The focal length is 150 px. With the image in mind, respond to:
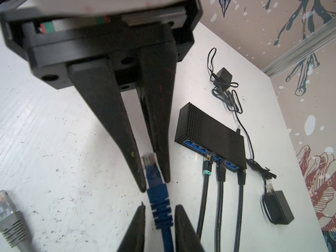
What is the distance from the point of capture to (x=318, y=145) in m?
0.48

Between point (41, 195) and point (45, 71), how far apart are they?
5.00 inches

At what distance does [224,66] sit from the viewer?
0.47m

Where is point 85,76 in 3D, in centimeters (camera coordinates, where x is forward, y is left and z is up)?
(7.0, 4.0, 2.2)

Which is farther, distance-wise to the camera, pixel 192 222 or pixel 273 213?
pixel 273 213

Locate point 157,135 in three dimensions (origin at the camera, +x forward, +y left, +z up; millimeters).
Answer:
(91, 6, -5)

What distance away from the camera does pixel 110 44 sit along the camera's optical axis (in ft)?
0.24

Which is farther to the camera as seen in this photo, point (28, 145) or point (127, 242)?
point (28, 145)

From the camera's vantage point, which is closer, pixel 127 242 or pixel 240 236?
pixel 127 242

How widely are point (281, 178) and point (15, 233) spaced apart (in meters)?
0.48

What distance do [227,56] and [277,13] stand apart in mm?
224

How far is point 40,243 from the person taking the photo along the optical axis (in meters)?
0.13

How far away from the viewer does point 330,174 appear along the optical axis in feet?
1.45

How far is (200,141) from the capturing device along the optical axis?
9.65 inches

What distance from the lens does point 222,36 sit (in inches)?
23.91

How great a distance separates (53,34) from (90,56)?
18mm

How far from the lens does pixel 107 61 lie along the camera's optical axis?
2.90 inches
